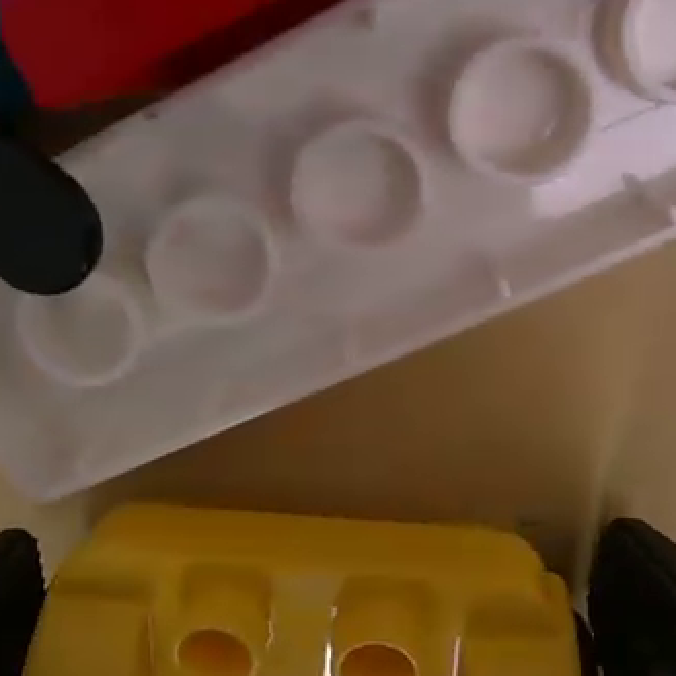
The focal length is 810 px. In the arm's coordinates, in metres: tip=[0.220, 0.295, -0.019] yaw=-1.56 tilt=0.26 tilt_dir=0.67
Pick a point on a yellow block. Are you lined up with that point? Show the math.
Yellow block: at (296, 664)
Spot straight below the gripper: (319, 570)
Error right in the picture: about 0.000 m
Error up in the picture: about -0.002 m
Picture right, in the arm's axes = (cos(yaw), sin(yaw)) = (cos(-1.56), sin(-1.56)) = (0.011, -1.000)
Picture up, in the arm's axes = (-sin(yaw), cos(yaw)) = (1.000, 0.011)
Move = error right * picture right + error up * picture up = 0.000 * (0.011, -1.000) + (-0.002) * (1.000, 0.011) = (-0.002, 0.000) m
New position = tip + move = (0.220, 0.295) + (-0.002, 0.000) = (0.218, 0.295) m
Length of the move = sqrt((-0.002)^2 + 0.000^2) = 0.002 m
Lined up (within 0.02 m)? 0.002 < 0.02, so yes
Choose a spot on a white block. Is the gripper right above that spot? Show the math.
White block: at (401, 171)
Spot straight below the gripper: (319, 570)
Error right in the picture: about 0.009 m
Error up in the picture: about 0.048 m
Picture right, in the arm's axes = (cos(yaw), sin(yaw)) = (cos(-1.56), sin(-1.56)) = (0.011, -1.000)
Picture up, in the arm's axes = (-sin(yaw), cos(yaw)) = (1.000, 0.011)
Move = error right * picture right + error up * picture up = 0.009 * (0.011, -1.000) + 0.048 * (1.000, 0.011) = (0.048, -0.008) m
New position = tip + move = (0.220, 0.295) + (0.048, -0.008) = (0.268, 0.287) m
Length of the move = sqrt(0.048^2 + (-0.008)^2) = 0.049 m
Lined up (within 0.02 m)? 0.049 >= 0.02, so no
